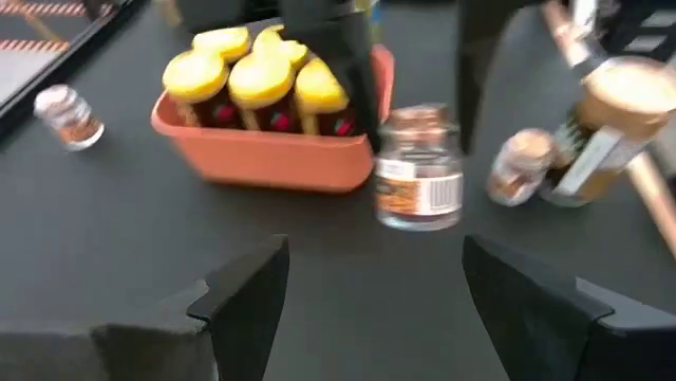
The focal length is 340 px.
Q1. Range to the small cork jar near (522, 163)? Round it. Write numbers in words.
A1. Eleven inches.

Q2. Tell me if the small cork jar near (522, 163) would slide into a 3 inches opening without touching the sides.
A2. Yes.

